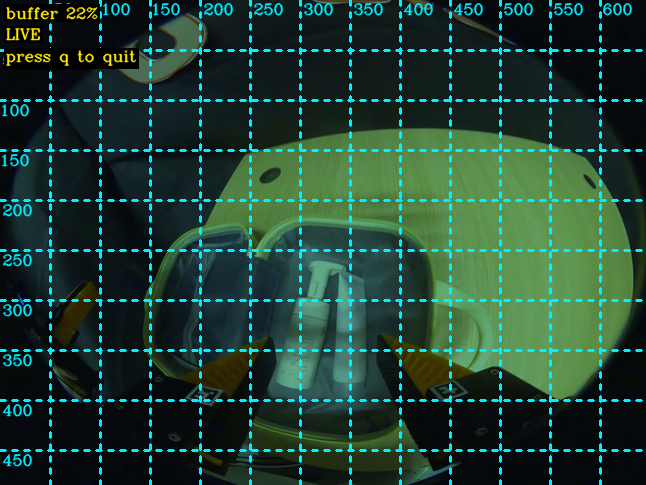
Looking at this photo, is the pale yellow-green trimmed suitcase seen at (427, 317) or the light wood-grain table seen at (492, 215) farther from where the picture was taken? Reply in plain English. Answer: The more distant is the light wood-grain table.
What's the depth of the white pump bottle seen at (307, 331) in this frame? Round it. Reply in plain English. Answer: It's about 0.21 m away.
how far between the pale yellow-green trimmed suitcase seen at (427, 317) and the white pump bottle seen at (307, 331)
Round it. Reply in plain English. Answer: About 0.12 m.
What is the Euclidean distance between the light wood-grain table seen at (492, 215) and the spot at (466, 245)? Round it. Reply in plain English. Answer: ~0.09 m
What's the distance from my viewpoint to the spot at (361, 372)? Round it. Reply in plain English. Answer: 0.18 m, roughly.
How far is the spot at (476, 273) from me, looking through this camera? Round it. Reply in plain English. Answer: The depth is 0.24 m.
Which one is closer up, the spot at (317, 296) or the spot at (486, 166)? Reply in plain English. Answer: The nearer one is the spot at (317, 296).
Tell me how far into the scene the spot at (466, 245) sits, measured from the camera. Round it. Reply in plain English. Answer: It's roughly 0.26 m from the lens.
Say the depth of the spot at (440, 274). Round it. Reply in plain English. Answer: Maybe 0.25 m.
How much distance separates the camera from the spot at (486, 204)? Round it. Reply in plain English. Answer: Looks like 0.28 m.
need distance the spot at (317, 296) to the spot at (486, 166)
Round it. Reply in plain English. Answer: ~0.43 m
